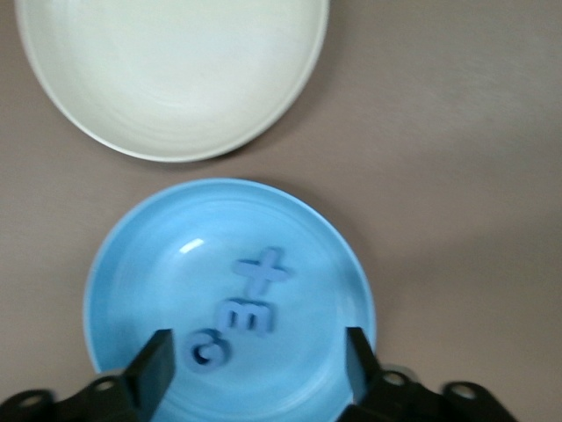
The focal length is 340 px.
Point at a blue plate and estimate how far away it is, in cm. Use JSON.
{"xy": [229, 263], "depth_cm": 24.9}
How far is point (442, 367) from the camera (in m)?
0.25
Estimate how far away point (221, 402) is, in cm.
25.4
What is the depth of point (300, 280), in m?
0.24
